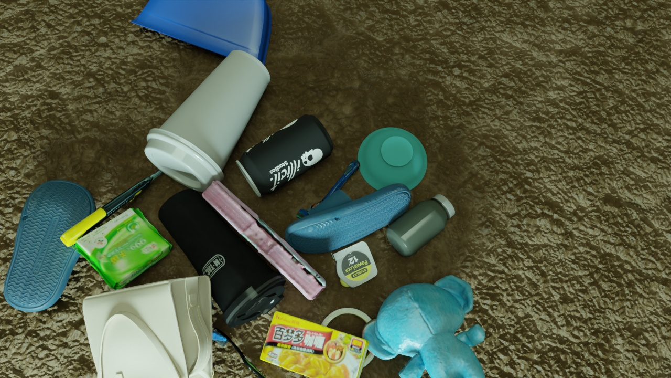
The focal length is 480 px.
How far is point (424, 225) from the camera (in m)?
0.748
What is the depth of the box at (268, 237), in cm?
74.6
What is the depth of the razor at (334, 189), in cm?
80.6
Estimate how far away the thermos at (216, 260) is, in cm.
73.5
